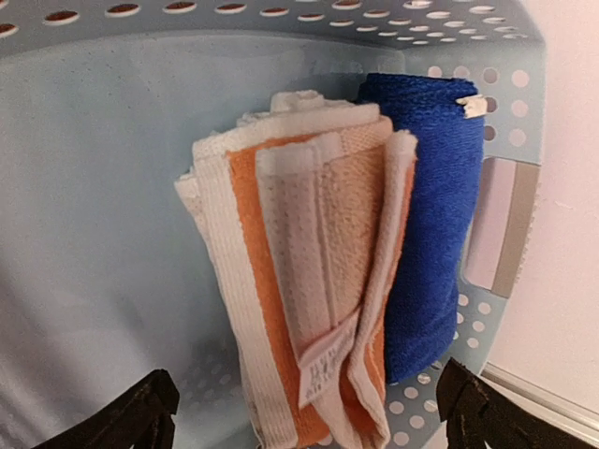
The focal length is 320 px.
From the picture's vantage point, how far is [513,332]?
0.807 feet

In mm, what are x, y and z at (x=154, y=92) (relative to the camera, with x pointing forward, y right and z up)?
(85, -46, 40)

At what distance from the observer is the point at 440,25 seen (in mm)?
97

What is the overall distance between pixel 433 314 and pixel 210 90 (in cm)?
13.0

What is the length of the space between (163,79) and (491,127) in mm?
144

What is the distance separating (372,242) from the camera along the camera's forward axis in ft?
0.301

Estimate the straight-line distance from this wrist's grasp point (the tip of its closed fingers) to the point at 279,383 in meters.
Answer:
0.012

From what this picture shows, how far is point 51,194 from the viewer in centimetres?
7.2

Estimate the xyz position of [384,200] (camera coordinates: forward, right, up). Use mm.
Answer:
(90, 23, 6)

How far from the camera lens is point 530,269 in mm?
211

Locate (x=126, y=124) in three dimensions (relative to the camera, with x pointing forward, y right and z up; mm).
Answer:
(83, -54, 30)

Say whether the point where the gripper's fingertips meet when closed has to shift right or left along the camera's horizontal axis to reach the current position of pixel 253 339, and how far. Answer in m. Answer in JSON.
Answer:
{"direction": "left", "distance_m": 0.018}

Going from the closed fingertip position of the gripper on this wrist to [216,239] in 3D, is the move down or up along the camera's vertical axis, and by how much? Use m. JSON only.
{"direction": "up", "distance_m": 0.050}

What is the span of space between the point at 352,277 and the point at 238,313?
1.41 inches

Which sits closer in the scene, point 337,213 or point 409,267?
point 337,213

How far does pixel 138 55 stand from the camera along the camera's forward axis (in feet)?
0.255

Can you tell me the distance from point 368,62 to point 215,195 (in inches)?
4.30

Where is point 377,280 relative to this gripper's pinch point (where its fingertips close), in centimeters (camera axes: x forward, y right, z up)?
(0.0, 2.0, 3.7)

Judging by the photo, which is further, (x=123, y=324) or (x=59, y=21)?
(x=123, y=324)

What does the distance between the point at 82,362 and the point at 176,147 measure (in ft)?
0.282

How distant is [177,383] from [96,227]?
0.078 meters

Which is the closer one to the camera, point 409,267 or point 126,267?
point 126,267

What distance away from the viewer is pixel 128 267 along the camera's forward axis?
0.313ft

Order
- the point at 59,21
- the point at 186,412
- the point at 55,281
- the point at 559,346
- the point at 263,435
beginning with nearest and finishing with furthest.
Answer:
the point at 59,21 → the point at 55,281 → the point at 263,435 → the point at 186,412 → the point at 559,346

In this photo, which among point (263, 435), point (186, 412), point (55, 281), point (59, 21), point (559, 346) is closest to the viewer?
point (59, 21)

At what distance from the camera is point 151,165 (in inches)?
3.62

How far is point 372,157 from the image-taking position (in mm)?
85
